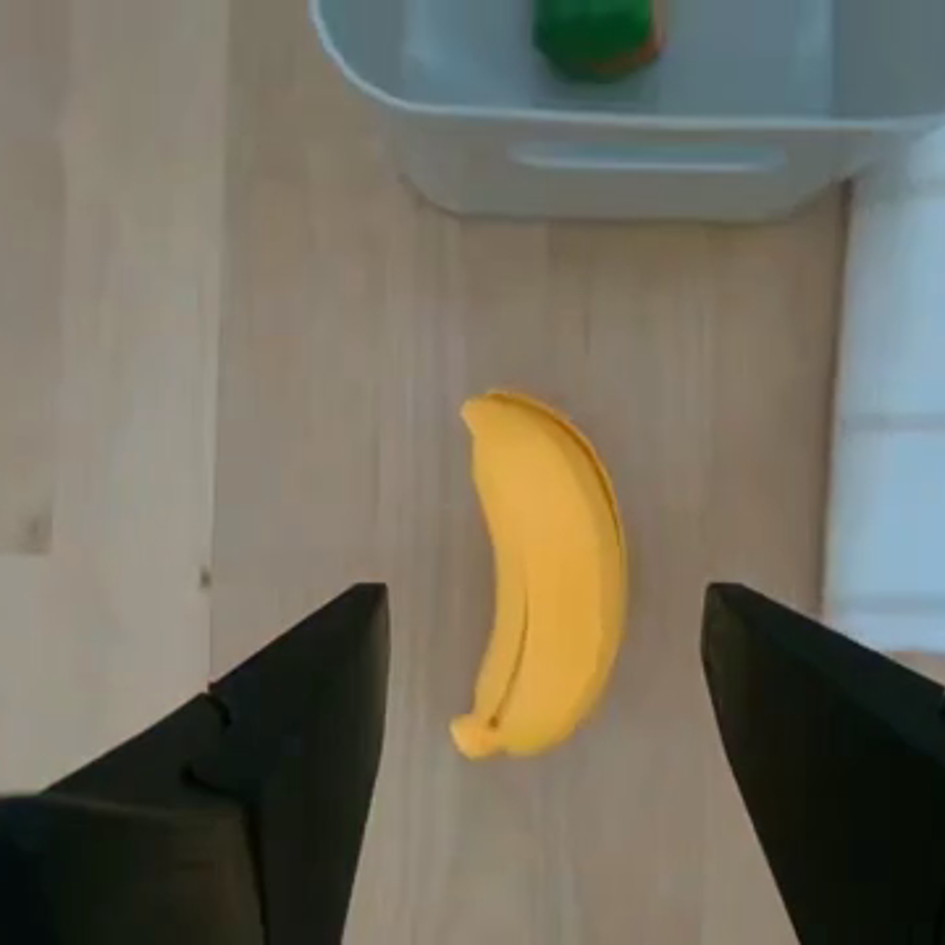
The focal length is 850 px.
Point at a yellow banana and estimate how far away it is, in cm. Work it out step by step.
Location: (547, 570)
Edges: (536, 751), (547, 405)
Size in the image = sqrt((547 - 536)^2 + (751 - 405)^2) = 346 px
Real size ≈ 8.8 cm
Depth = focal length * real size / size in the image = 850 * 8.8 / 346 = 21.6 cm
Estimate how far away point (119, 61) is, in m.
0.242
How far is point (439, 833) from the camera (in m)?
0.238
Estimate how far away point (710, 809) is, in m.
0.237
